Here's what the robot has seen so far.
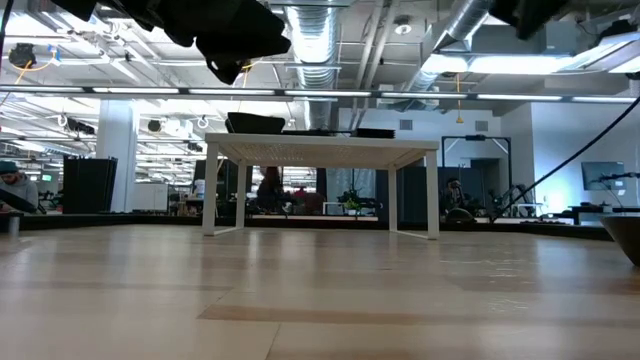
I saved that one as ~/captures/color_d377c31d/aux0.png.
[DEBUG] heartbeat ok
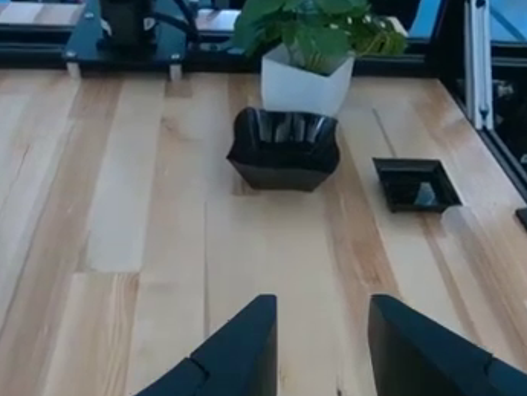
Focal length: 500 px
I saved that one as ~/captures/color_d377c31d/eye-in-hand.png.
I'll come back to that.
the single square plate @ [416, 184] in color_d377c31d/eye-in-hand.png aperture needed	60 mm
